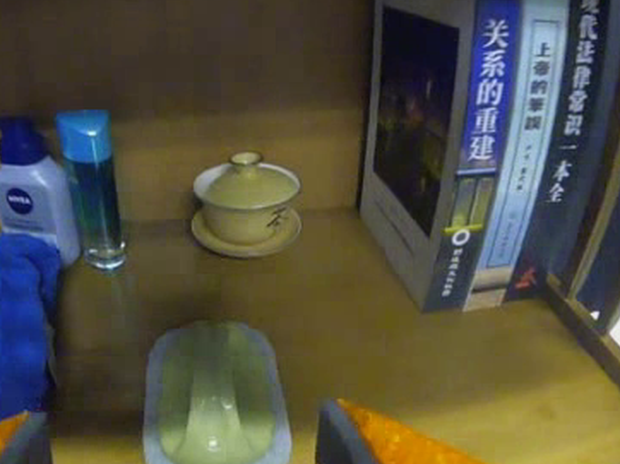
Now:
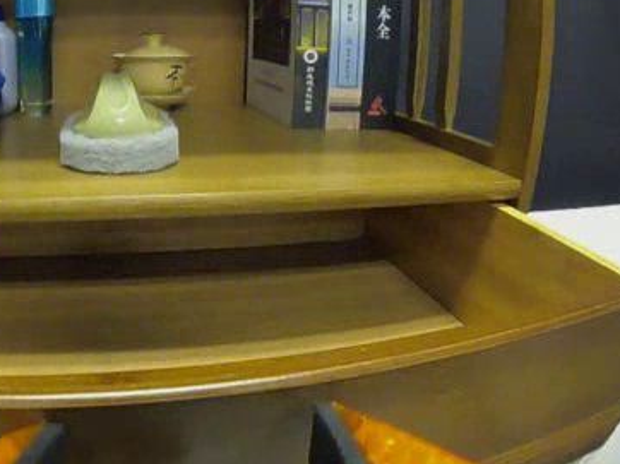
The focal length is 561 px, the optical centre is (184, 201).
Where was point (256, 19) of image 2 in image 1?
[380, 126]
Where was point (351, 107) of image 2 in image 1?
[498, 285]
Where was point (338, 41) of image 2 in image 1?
[499, 216]
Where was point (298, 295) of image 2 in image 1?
out of view
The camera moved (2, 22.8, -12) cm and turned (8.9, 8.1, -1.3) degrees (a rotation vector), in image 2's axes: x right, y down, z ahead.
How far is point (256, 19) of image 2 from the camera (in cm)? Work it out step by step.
Same point in image 1: (380, 126)
Lens distortion: too large to triangulate
Depth by eye ≈ 57.7 cm
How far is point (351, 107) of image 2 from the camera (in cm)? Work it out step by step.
Same point in image 1: (498, 285)
Lens distortion: too large to triangulate
Depth by eye ≈ 48.6 cm
